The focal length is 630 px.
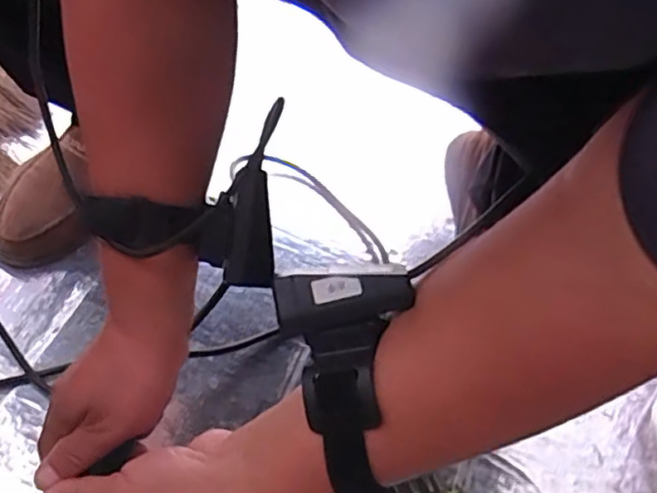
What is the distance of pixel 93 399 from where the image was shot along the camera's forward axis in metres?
0.341

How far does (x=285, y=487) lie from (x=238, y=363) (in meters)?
0.247

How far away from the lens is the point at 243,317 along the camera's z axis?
1.901 feet

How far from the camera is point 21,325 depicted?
50.7cm

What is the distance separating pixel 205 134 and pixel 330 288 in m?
0.117

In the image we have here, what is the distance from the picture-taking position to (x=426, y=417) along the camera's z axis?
29.8 cm

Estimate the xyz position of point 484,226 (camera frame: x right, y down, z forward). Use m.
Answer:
(0.075, -0.008, 0.337)

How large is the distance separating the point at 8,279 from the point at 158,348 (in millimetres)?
257

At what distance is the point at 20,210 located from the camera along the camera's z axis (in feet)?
1.796

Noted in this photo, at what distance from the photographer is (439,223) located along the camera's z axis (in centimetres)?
71.6

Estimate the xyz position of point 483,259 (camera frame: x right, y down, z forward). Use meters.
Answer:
(0.069, 0.008, 0.311)

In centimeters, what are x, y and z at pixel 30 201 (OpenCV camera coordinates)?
(-27.9, -4.3, 55.2)

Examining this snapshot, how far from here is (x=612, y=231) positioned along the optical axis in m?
0.275

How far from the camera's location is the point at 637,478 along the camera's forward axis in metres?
0.567

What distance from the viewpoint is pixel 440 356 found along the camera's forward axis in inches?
11.93
